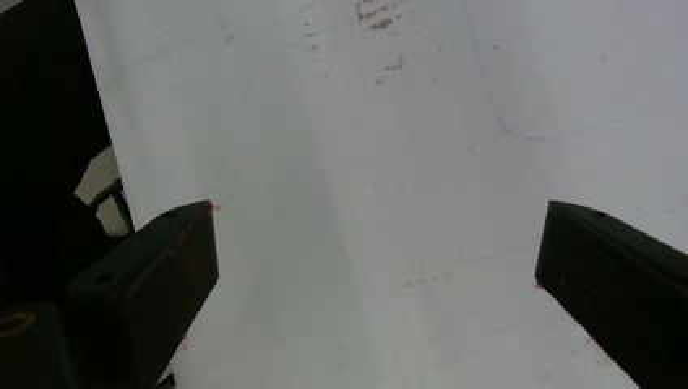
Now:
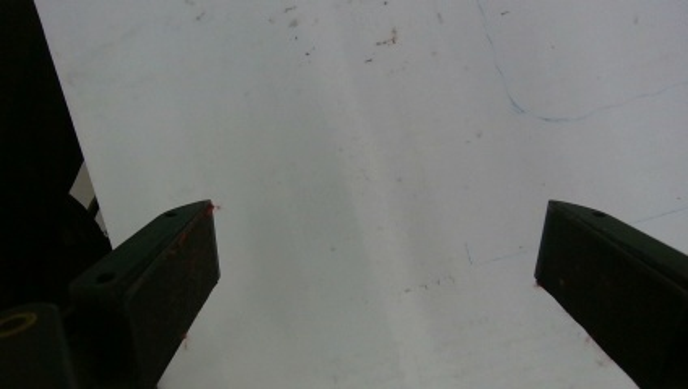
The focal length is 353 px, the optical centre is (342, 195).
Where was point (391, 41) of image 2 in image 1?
[399, 67]
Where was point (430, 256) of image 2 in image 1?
[428, 255]
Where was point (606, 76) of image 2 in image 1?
[579, 104]
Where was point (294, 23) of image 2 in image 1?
[314, 47]
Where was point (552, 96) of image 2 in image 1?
[534, 119]
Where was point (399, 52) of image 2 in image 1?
[405, 76]
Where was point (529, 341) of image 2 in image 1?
[513, 331]
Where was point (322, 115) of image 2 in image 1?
[336, 128]
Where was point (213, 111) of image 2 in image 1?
[238, 120]
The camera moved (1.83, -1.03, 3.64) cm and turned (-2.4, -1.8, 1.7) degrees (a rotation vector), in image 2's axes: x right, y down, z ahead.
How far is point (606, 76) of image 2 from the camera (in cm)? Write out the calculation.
Match in image 1: (579, 104)
Lens distortion: small
Corrected for the turn = (579, 104) rotated by (2.4, 1.8, -1.7) degrees = (595, 78)
Shift in x = 595 - 606 = -11 px
Pixels from centre = 595 - 342 = 253 px
Depth = (focal length × move right - pixels from centre × move ahead) / shift = (353 × 1.83 - 253 × 3.64) / (-11) = (645.99 - 920.92) / (-11) = -274.93 / (-11) = 25.0 cm
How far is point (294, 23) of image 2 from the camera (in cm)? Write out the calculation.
Match in image 1: (314, 47)
Lens distortion: small
Corrected for the turn = (314, 47) rotated by (2.4, 1.8, -1.7) degrees = (320, 30)
Shift in x = 320 - 294 = 26 px
Pixels from centre = 320 - 342 = -22 px
Depth = (focal length × move right - pixels from centre × move ahead) / shift = (353 × 1.83 - (-22) × 3.64) / 26 = (645.99 - (-80.08)) / 26 = 726.07 / 26 = 27.9 cm
